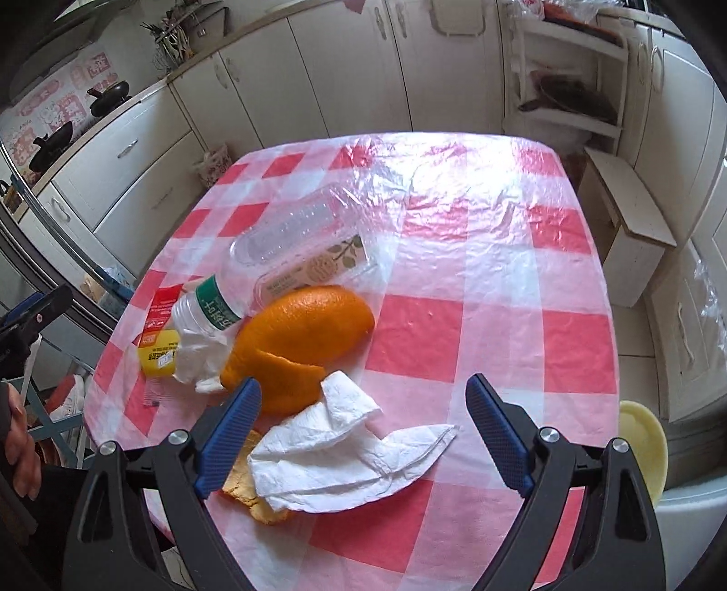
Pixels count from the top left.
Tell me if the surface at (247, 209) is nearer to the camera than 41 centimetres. yes
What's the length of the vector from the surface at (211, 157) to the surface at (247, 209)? roughly 113.1 centimetres
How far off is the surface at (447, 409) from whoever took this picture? roughly 14.2 centimetres
